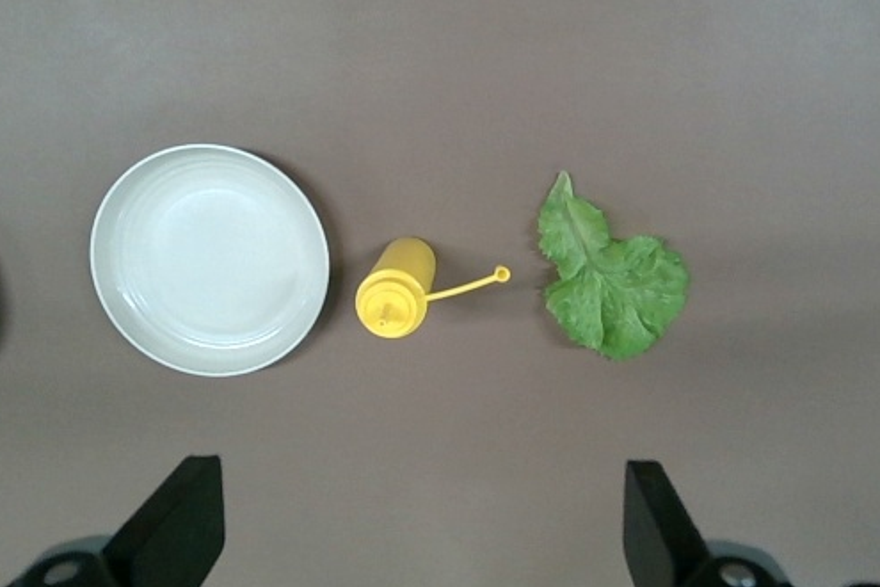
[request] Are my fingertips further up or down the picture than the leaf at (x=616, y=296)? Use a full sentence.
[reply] In the picture, the fingertips appear further down.
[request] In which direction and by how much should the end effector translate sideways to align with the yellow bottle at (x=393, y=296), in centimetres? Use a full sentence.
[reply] Laterally, the yellow bottle at (x=393, y=296) lies away from the gripper tips by 4.0 centimetres to the left.
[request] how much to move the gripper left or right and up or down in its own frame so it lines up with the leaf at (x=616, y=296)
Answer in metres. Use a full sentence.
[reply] It's 0.135 metres to the right and 0.048 metres down in the gripper's frame.
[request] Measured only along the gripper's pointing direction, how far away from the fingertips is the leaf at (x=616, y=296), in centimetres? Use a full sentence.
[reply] Counting only the direction the gripper points, the leaf at (x=616, y=296) is ahead of the jaw tips by 42.2 centimetres.
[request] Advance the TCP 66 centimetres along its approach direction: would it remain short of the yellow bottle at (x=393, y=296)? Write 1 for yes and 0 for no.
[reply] 0
